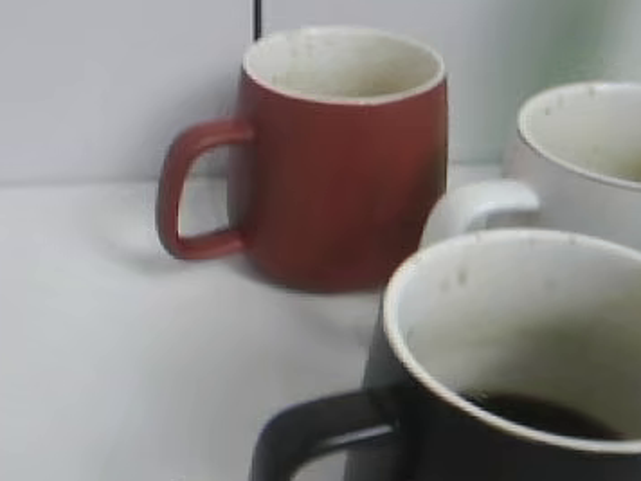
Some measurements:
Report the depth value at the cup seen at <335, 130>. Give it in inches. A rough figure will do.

12 in or so.

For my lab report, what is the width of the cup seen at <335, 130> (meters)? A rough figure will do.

Something like 0.10 m.

